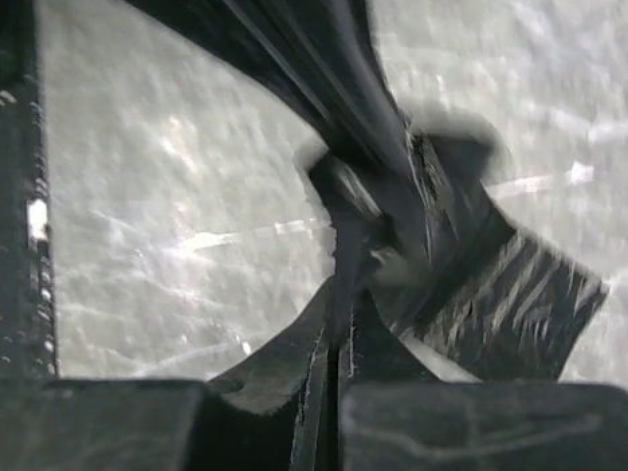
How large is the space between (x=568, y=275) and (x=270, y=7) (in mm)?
371

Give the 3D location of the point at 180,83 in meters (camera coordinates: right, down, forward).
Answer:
(-0.108, -0.124, 0.440)

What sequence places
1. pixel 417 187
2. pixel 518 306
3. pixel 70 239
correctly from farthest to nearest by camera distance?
pixel 70 239 → pixel 518 306 → pixel 417 187

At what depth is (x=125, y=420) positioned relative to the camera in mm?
34

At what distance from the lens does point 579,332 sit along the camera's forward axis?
382 millimetres

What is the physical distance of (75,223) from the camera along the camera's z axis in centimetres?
41.8

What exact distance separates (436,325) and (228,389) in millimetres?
334

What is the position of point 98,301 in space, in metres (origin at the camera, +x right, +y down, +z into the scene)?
(-0.157, 0.048, 0.404)

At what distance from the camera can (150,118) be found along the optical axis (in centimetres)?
43.4

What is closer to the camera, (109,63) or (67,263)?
(67,263)

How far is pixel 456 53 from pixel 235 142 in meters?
0.201

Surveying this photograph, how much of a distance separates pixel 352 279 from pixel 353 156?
1.15 inches

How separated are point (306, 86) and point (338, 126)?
13 millimetres

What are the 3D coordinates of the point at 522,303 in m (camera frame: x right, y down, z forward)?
(0.158, 0.052, 0.388)

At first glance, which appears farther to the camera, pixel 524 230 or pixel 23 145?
pixel 23 145

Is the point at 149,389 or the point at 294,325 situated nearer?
the point at 149,389

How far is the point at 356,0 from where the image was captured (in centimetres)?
12.5

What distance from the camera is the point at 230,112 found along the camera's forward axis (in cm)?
43.3

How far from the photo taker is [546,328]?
0.384m

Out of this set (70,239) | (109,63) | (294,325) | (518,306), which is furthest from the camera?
(109,63)

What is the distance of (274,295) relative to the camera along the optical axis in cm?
39.9

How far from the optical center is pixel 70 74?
0.446 meters

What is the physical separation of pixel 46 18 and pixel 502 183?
403 mm
